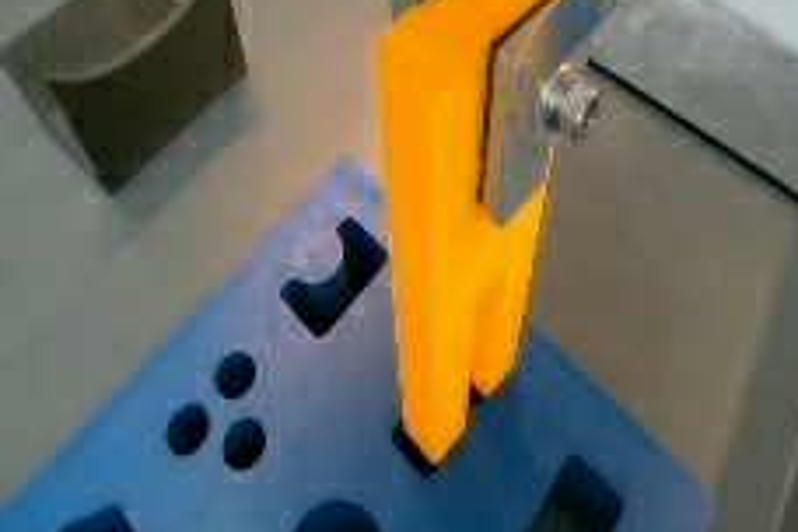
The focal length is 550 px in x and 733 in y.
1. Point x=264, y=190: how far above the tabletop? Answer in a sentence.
Measured up from the tabletop, point x=264, y=190 is at 0.0 inches.
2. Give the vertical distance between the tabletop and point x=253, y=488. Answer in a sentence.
Measured up from the tabletop, point x=253, y=488 is at 2.0 inches.
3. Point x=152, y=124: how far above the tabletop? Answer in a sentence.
Measured up from the tabletop, point x=152, y=124 is at 0.7 inches.
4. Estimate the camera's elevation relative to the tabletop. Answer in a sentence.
The camera is 11.1 inches above the tabletop.
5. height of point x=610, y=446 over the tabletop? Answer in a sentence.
Measured up from the tabletop, point x=610, y=446 is at 1.9 inches.
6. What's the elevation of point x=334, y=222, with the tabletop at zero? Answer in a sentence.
Measured up from the tabletop, point x=334, y=222 is at 1.9 inches.
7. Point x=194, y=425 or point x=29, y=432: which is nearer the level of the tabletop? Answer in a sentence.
Of point x=194, y=425 and point x=29, y=432, point x=29, y=432 is lower.
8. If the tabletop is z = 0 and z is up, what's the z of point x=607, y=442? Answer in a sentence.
Measured up from the tabletop, point x=607, y=442 is at 1.9 inches.
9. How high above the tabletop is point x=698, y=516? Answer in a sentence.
Point x=698, y=516 is 1.9 inches above the tabletop.
